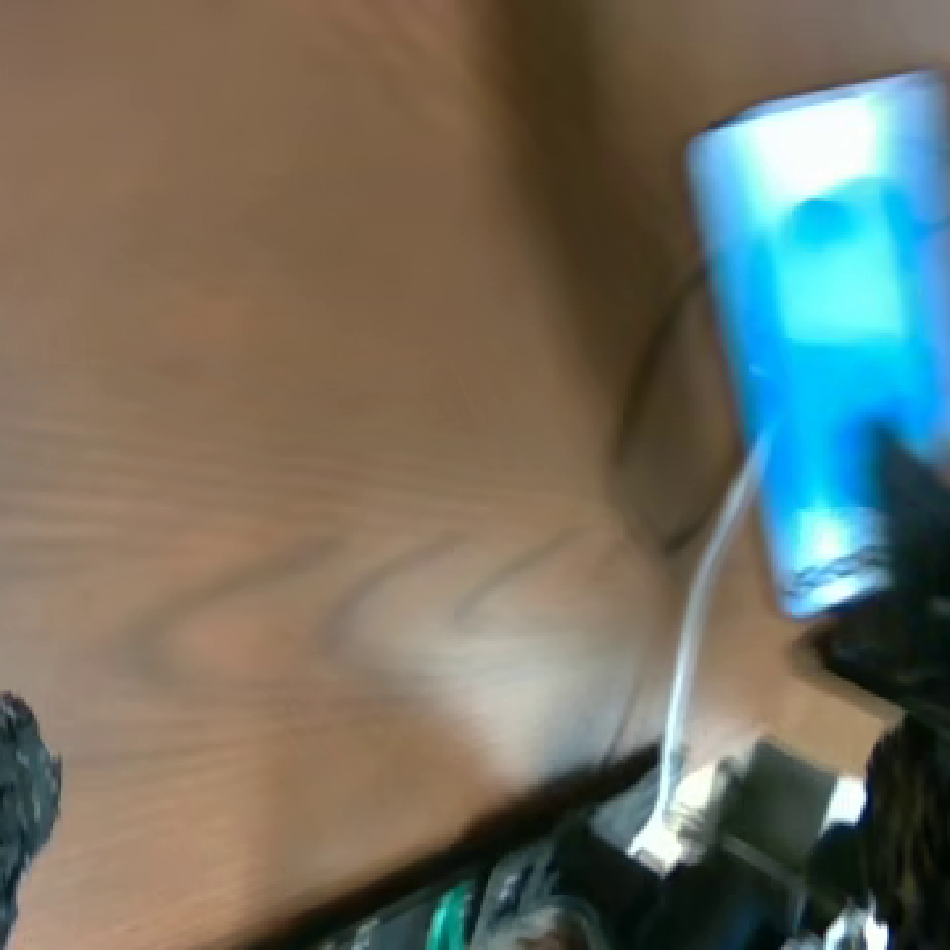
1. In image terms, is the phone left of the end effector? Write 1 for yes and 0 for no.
0
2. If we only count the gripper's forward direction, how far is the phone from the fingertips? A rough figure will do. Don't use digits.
eight inches
